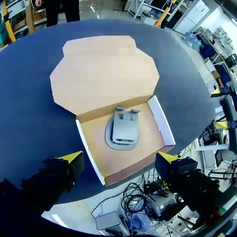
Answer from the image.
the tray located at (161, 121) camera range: 0.25 m
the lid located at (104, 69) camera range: 0.21 m
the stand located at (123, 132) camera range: 0.23 m
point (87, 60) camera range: 0.20 m
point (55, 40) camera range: 0.26 m
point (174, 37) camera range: 2.09 m
